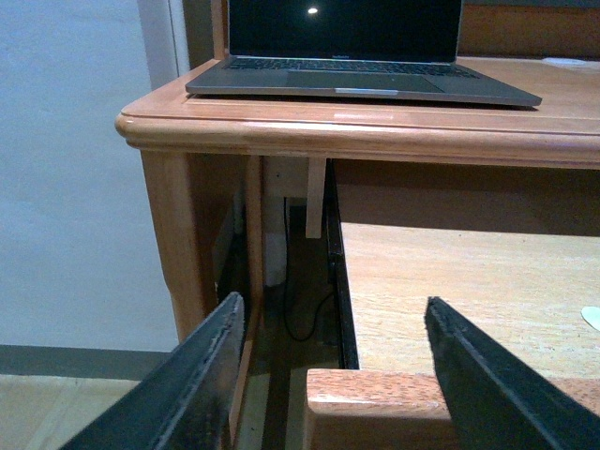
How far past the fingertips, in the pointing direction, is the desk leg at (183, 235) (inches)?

I'd say 8.1 in.

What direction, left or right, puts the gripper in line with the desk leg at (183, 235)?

Hmm, left.

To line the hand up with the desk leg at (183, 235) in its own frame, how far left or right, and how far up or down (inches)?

Shift 4.4 in left and 3.9 in down.

